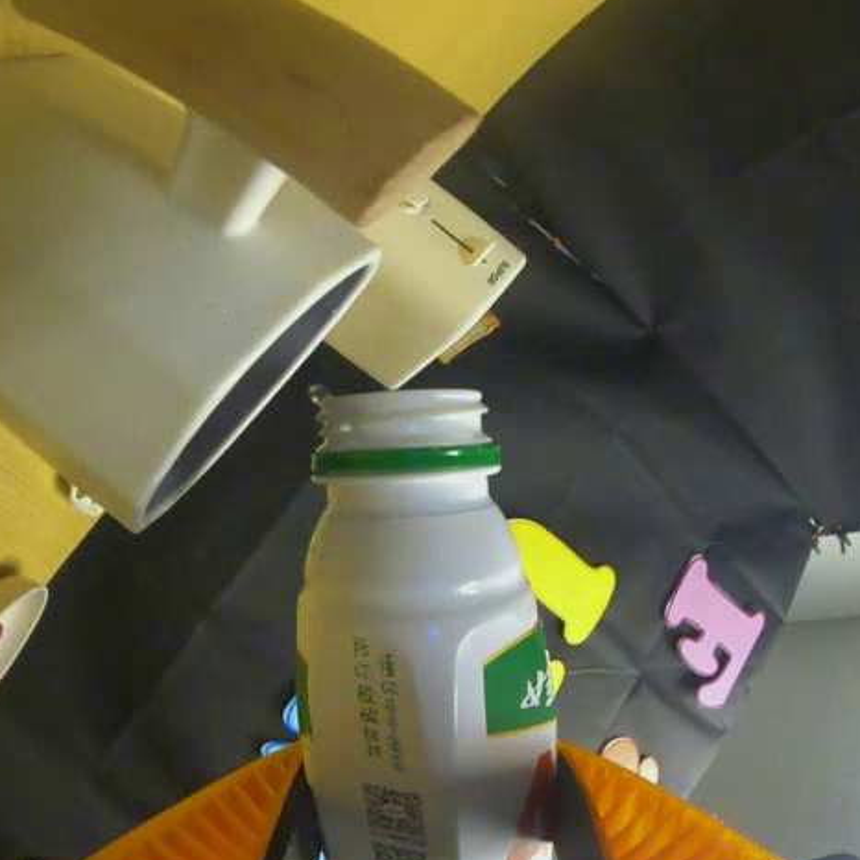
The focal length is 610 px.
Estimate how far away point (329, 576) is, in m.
0.106
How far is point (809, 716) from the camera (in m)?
1.279
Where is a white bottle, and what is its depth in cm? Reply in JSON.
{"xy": [423, 668], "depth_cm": 9.9}
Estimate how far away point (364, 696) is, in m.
0.102
